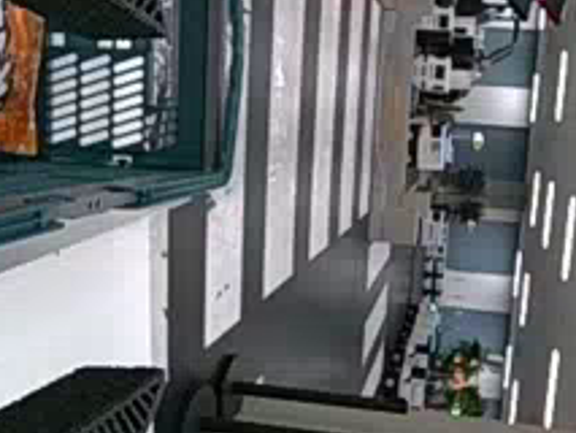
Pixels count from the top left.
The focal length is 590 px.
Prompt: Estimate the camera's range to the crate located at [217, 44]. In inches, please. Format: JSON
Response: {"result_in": 16.5}

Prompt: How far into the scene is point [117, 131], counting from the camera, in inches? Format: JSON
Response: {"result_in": 17.9}

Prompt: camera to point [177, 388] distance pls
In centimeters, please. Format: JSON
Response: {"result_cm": 247.8}

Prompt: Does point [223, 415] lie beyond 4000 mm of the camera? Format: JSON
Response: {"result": false}

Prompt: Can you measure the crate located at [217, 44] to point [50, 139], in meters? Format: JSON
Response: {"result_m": 0.150}

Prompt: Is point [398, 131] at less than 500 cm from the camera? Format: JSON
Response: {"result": false}

